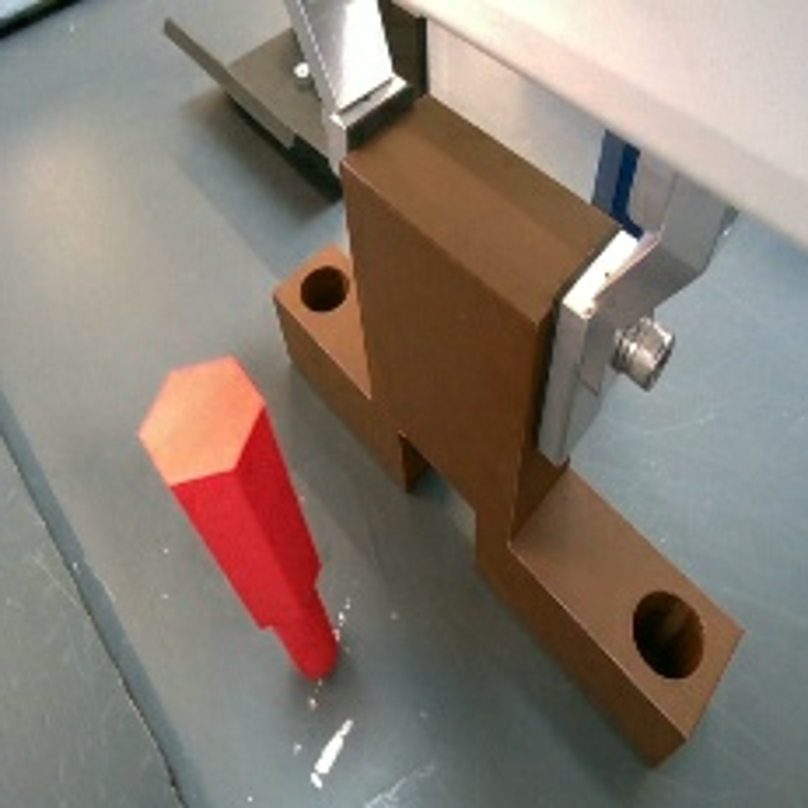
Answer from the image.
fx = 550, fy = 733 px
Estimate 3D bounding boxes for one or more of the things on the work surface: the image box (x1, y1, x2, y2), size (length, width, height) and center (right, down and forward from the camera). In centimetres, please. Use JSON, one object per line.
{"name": "red hexagonal peg", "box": [140, 357, 339, 679], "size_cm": [2.1, 2.0, 10.0], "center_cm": [-3.3, 3.5, 14.2]}

